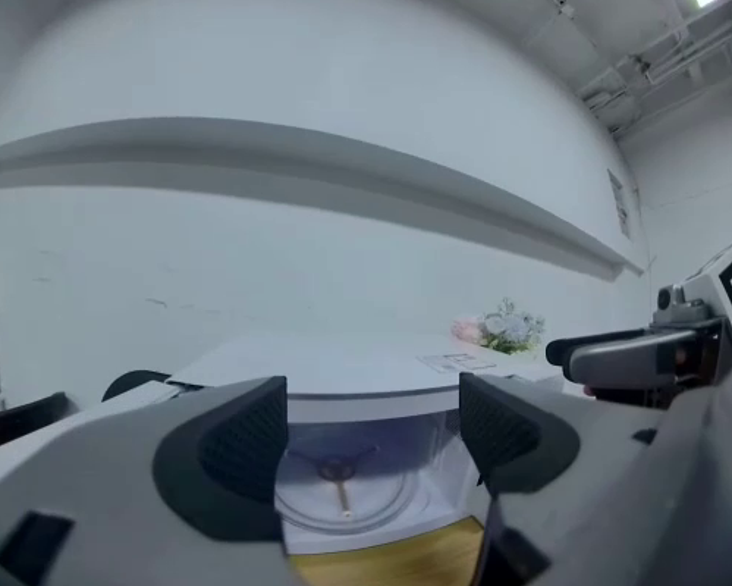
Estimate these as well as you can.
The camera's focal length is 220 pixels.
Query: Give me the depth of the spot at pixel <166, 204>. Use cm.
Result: 50.5
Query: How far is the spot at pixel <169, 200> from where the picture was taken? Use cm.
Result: 50.7
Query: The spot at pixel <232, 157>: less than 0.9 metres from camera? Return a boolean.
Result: true
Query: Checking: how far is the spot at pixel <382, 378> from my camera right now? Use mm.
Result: 223
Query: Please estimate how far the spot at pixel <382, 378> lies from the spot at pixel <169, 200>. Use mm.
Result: 765
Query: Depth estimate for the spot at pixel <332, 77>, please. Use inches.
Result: 19.3
